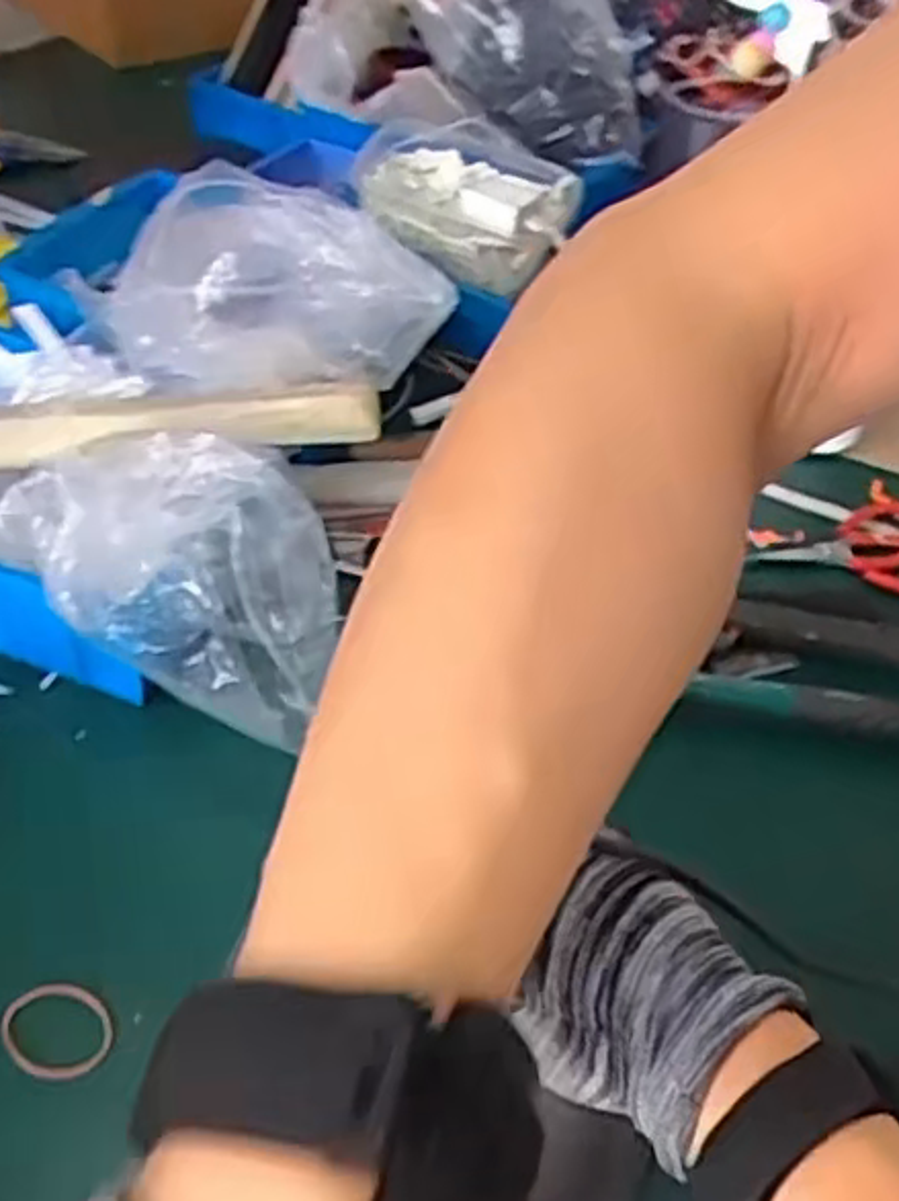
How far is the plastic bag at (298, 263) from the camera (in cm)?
75.6
